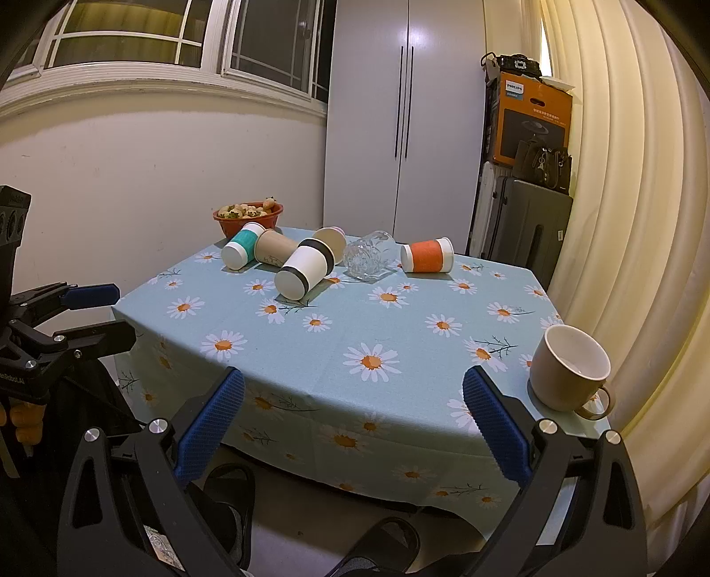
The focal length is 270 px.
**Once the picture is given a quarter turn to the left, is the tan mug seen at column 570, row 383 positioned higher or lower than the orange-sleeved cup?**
higher

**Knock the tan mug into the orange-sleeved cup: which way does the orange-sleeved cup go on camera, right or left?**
left

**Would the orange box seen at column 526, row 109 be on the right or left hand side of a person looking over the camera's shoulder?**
right

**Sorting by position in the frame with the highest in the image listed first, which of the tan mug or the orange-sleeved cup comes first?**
the orange-sleeved cup

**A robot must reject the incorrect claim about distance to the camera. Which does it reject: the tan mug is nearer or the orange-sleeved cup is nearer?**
the orange-sleeved cup is nearer

